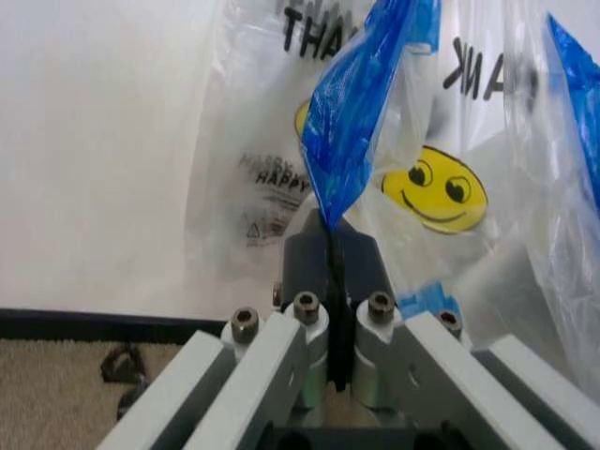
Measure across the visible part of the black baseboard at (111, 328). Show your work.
Actual span: about 3.8 cm
Edge pixels: (111, 340), (112, 315)
Apparent span = sqrt((112 - 111)^2 + (340 - 315)^2) = 25 px
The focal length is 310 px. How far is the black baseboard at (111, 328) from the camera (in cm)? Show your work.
Distance = focal length * actual span / apparent span = 310 * 3.8 / 25 = 47.1 cm
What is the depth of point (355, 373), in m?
0.097
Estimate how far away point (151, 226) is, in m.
0.413
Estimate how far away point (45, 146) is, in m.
0.330
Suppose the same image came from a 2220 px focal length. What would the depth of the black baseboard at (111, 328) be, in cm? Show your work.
Distance = focal length * actual span / apparent span = 2220 * 3.8 / 25 = 337.4 cm
